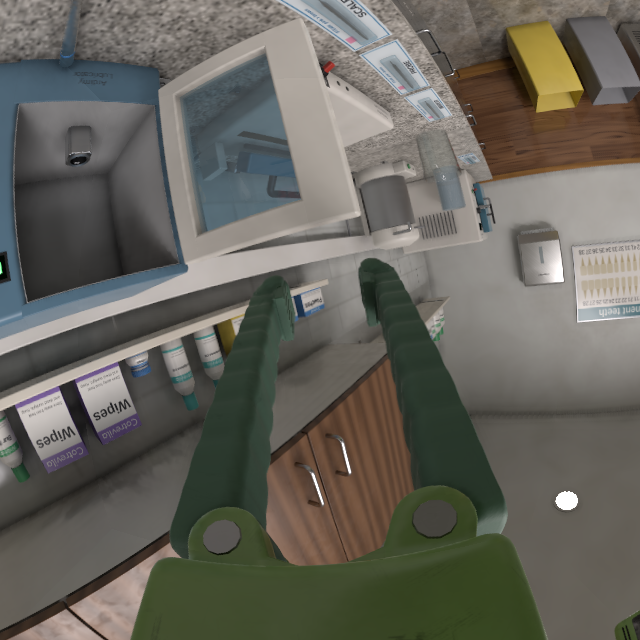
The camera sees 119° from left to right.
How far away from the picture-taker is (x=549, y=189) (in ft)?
4.919

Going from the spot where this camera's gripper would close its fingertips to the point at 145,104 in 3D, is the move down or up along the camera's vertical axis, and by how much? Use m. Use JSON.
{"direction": "up", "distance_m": 0.250}

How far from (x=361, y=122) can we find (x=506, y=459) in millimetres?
2048

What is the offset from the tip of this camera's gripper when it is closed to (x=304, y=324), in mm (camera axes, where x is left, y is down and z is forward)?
(56, 34, 788)

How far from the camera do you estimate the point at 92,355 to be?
1.601ft

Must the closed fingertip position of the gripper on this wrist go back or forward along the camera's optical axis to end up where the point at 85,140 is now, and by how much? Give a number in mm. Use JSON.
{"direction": "forward", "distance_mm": 26}

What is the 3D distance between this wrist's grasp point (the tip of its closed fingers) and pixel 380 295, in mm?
63

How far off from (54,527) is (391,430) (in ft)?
2.785

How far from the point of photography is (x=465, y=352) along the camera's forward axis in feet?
7.150

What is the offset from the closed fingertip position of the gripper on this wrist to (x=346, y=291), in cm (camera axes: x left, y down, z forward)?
(-10.3, -9.6, 101.0)

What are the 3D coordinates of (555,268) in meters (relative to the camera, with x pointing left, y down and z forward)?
(-1.483, -0.324, 1.532)

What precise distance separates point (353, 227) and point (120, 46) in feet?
3.918

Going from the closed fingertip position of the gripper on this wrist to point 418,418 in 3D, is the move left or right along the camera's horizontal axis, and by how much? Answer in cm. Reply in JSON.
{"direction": "right", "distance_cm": 2.4}

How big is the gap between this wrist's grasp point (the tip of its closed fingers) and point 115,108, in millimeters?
349

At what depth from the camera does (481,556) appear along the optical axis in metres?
0.034

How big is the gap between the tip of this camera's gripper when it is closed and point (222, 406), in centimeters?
14.3

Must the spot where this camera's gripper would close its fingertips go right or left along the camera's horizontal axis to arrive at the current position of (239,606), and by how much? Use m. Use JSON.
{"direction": "left", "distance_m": 0.018}

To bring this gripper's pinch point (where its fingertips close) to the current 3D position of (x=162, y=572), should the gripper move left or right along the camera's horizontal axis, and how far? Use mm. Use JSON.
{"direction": "left", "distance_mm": 34}

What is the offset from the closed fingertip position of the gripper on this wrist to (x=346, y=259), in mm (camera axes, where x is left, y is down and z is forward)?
(-105, -232, 1029)

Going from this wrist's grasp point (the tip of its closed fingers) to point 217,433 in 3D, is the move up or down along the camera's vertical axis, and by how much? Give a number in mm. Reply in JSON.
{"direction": "down", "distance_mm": 57}
